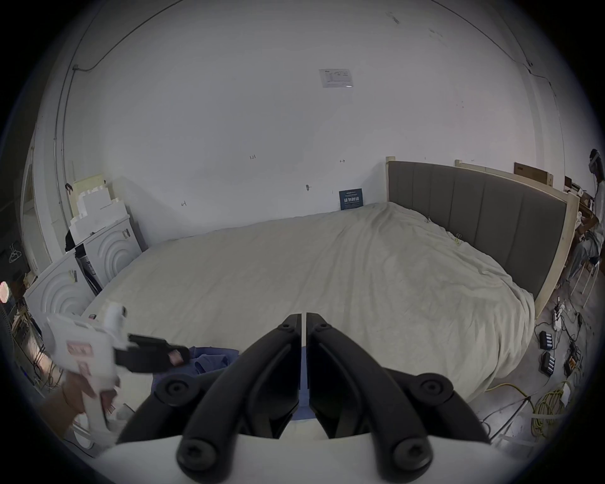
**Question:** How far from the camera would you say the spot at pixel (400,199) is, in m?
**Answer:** Close to 0.996 m.

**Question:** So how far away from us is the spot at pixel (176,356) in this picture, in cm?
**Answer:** Around 18.3 cm.

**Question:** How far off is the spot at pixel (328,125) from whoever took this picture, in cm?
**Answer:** I'd estimate 104.5 cm.

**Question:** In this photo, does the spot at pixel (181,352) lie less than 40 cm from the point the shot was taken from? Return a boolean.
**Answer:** True

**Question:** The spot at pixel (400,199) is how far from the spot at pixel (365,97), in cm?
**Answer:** Roughly 78.4 cm in a straight line.

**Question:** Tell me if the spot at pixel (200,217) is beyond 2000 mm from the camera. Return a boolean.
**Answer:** False

